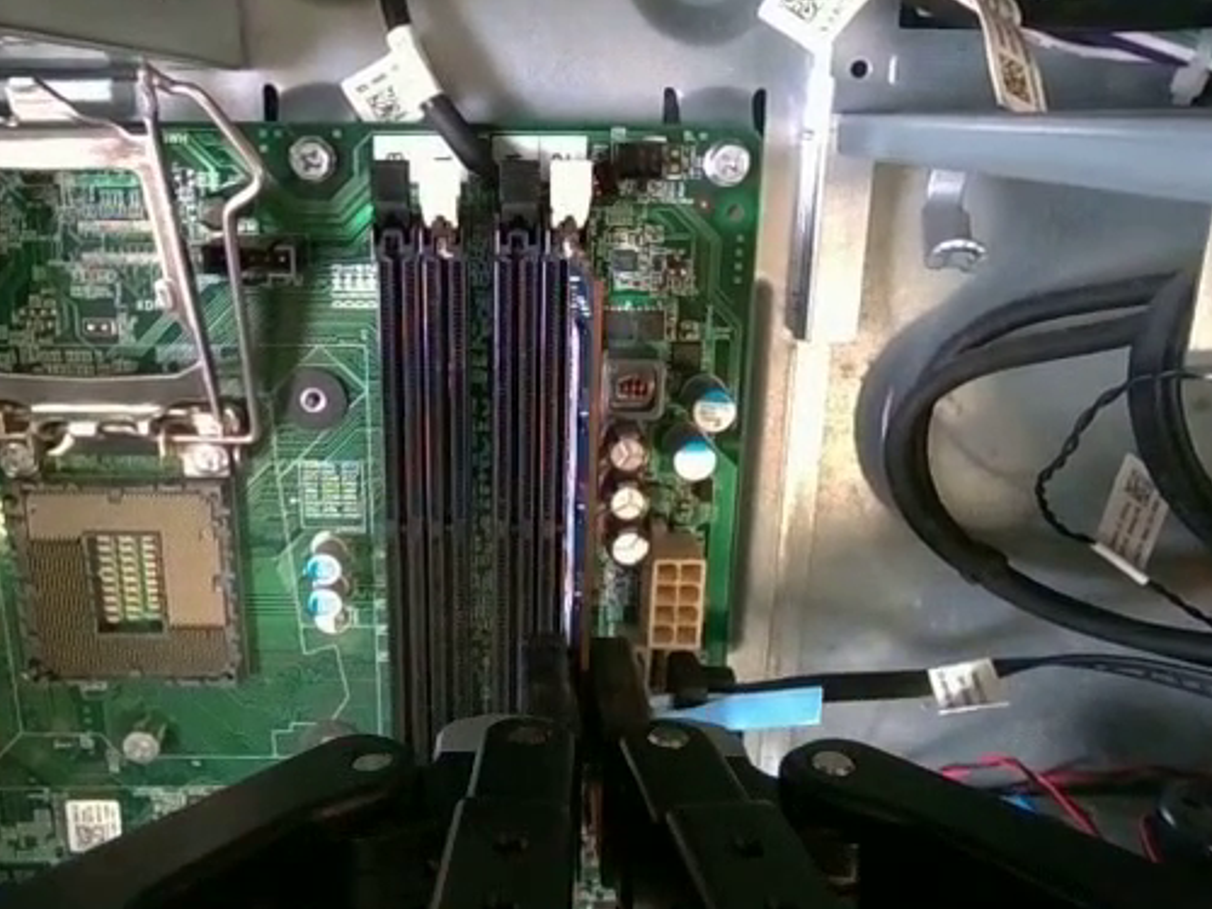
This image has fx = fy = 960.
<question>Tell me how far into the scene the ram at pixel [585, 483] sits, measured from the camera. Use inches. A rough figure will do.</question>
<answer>7 in</answer>
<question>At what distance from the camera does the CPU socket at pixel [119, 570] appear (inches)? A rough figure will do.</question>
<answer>7 in</answer>
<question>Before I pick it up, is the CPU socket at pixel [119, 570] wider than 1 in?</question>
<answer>Yes</answer>
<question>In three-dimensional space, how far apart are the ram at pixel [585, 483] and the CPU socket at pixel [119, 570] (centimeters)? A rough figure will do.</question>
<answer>9 cm</answer>
